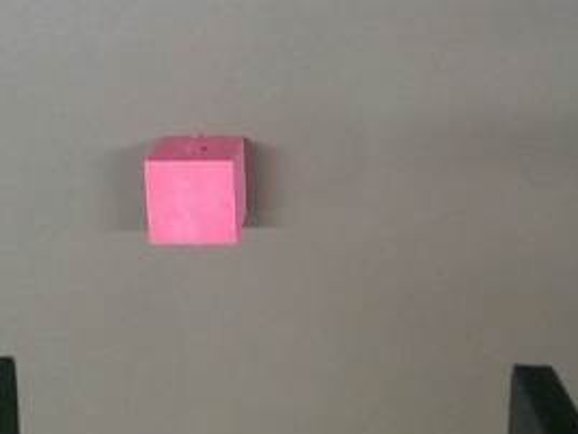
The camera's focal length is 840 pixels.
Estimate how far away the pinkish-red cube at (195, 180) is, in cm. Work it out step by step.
True size ≈ 7.6 cm
Edges: (195, 137), (195, 245)
Apparent size = 245 - 137 = 108 px
Depth = focal length × true size / apparent size = 840 × 7.6 / 108 = 59.1 cm
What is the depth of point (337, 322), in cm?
63.4
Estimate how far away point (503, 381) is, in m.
0.64
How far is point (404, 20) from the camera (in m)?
0.58
